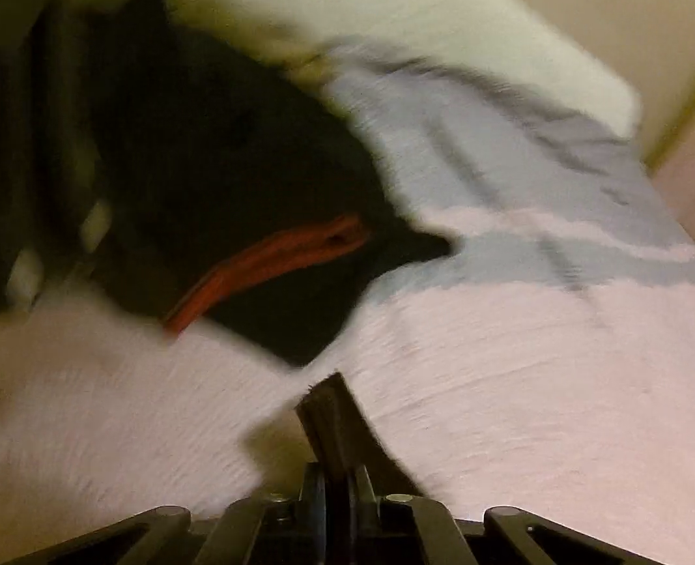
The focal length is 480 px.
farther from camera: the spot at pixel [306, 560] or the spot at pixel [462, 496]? Between the spot at pixel [462, 496] and the spot at pixel [306, 560], the one that lies farther from the camera is the spot at pixel [462, 496].
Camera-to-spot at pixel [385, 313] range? In this image, the depth of the spot at pixel [385, 313] is roughly 20.1 centimetres.
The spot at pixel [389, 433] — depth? From the viewpoint of this photo, the spot at pixel [389, 433] is 15.6 centimetres away.
